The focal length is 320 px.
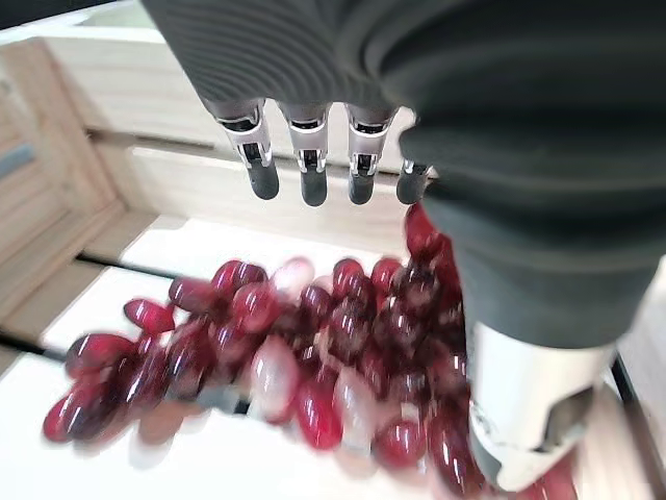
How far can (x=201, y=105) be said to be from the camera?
222 millimetres

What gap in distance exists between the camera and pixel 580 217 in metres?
0.04

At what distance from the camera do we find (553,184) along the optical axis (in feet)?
0.14

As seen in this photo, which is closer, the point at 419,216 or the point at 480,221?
the point at 480,221

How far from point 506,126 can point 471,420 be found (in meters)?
0.06

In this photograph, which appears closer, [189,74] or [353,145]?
[189,74]

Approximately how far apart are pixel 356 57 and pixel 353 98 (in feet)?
0.06

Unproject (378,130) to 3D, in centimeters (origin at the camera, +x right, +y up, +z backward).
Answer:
(1.6, 5.8, -13.2)

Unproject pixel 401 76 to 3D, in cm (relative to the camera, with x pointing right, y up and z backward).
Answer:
(1.0, 3.1, -5.2)

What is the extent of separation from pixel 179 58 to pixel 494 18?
6.5 cm

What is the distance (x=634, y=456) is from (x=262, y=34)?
17.5 centimetres

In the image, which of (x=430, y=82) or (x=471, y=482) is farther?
(x=471, y=482)

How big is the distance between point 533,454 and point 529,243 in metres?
0.05

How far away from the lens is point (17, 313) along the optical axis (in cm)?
20.4

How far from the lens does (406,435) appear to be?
13.4 cm

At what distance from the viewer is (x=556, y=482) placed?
0.409 ft

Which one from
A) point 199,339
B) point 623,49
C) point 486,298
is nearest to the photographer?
point 623,49

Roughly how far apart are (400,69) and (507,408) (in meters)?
0.07

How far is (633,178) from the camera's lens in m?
0.04

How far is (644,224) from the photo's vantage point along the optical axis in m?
0.04

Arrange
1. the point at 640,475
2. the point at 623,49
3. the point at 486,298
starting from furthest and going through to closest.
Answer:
1. the point at 640,475
2. the point at 486,298
3. the point at 623,49

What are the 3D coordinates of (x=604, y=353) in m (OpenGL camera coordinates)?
(0.047, -0.014, -0.058)

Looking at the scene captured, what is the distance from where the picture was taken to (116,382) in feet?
0.50
